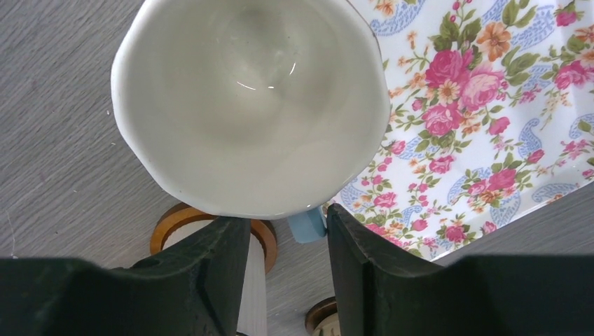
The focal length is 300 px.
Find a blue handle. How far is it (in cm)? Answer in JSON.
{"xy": [306, 222], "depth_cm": 13.3}
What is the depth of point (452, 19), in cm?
18.6
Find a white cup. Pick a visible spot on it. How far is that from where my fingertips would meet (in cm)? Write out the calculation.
Where the fingertips would meet: pixel (287, 208), depth ≈ 14.9 cm
White cup: pixel (263, 162), depth ≈ 11.4 cm
Ahead = object depth - fingertip depth = 11.4 - 14.9 = -3.5 cm
Right of the fingertips ≈ -0.8 cm
Down from the fingertips ≈ -2.1 cm
Total distance = sqrt(ahead^2 + right^2 + down^2) = sqrt((-3.5)^2 + (-0.8)^2 + (-2.1)^2) = 4.2 cm
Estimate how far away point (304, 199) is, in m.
0.11
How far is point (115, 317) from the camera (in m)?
0.04
